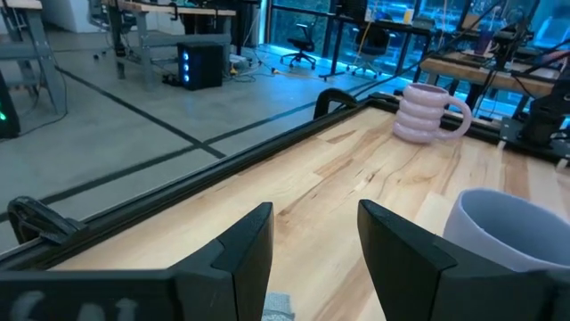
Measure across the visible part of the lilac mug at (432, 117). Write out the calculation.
Actual size ~ 14.5 cm
Opposite edges: (400, 107), (468, 128)
Apparent size = sqrt((468 - 400)**2 + (128 - 107)**2) = 71 px
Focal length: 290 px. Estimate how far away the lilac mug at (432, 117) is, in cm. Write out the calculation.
Distance = focal length * actual size / apparent size = 290 * 14.5 / 71 = 59.2 cm
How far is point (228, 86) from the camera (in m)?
3.63
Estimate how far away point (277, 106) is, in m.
3.17
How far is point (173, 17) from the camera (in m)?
3.14
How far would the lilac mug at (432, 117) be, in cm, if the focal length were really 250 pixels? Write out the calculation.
Distance = focal length * actual size / apparent size = 250 * 14.5 / 71 = 51.1 cm
